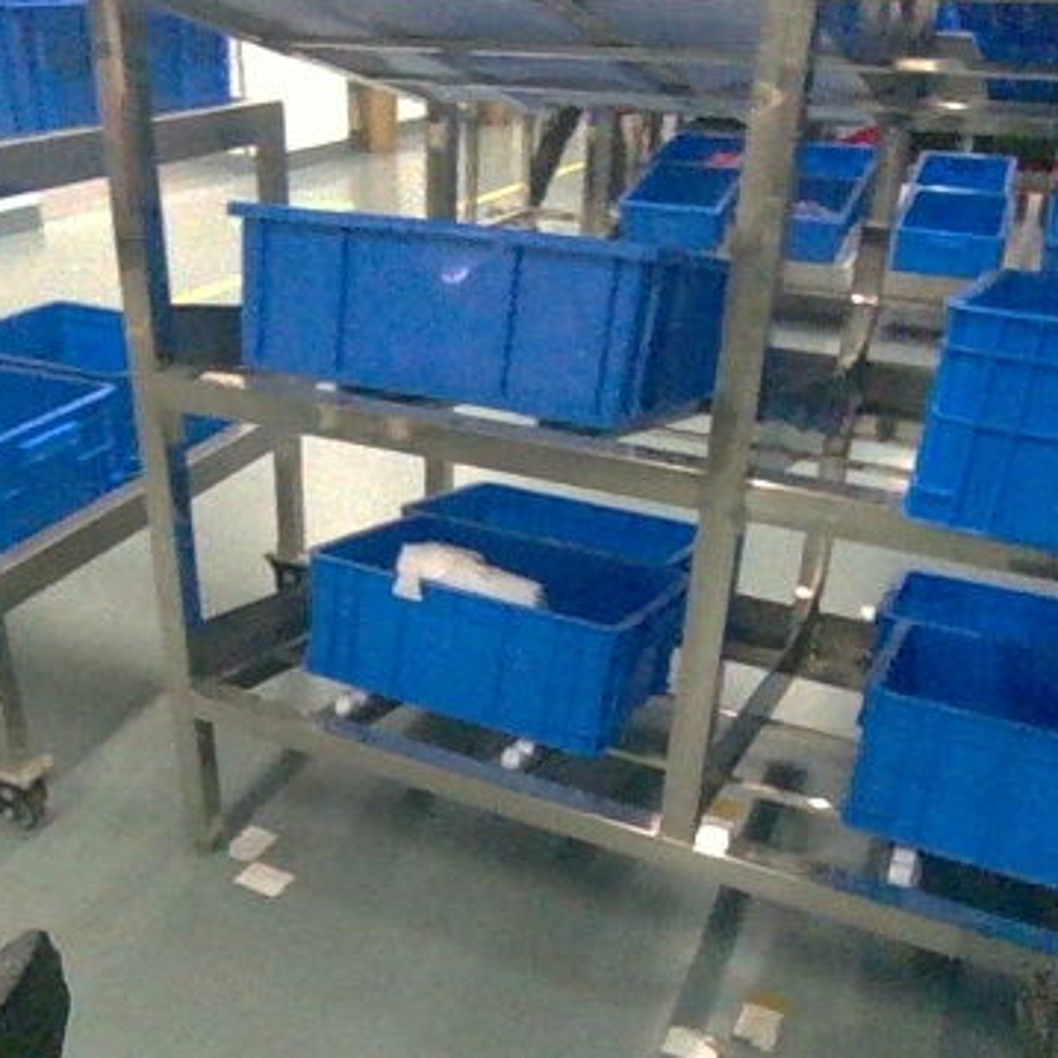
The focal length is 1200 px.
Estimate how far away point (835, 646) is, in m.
1.936
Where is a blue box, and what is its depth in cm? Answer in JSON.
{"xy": [446, 310], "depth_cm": 120.2}
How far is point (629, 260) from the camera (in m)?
1.099
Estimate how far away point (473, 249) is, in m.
1.165
